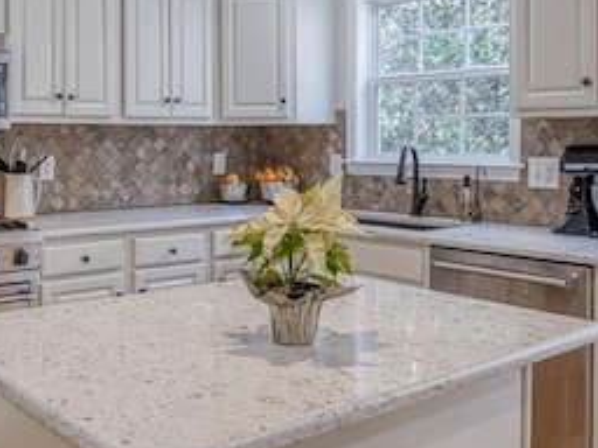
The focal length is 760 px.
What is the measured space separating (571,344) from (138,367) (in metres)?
0.90

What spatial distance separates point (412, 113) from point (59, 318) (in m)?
2.83

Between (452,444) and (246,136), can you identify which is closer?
(452,444)

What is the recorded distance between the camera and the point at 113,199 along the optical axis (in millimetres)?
4071

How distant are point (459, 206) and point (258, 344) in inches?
97.7

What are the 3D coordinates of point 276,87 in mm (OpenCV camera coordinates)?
(-129, -745, 4143)

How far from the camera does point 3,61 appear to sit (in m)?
3.17

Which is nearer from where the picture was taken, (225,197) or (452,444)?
(452,444)

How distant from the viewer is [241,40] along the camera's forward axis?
163 inches

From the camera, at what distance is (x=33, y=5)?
131 inches

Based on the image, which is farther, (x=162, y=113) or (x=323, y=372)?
(x=162, y=113)

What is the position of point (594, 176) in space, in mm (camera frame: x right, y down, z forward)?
(1115, -201, 3227)

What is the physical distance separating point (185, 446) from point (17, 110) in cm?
268

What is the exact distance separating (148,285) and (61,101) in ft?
3.19

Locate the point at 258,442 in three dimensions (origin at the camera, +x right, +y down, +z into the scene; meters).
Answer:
(-0.06, 0.30, 1.10)

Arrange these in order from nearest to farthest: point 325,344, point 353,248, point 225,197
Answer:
point 325,344, point 353,248, point 225,197

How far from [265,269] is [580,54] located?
6.81 feet

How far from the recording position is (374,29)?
426cm

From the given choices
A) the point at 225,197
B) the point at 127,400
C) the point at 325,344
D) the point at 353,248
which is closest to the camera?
the point at 127,400

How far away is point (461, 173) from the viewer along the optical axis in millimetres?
3863

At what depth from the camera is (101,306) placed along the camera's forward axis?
1.77m

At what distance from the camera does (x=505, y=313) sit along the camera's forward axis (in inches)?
74.6

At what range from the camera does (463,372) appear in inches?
57.2
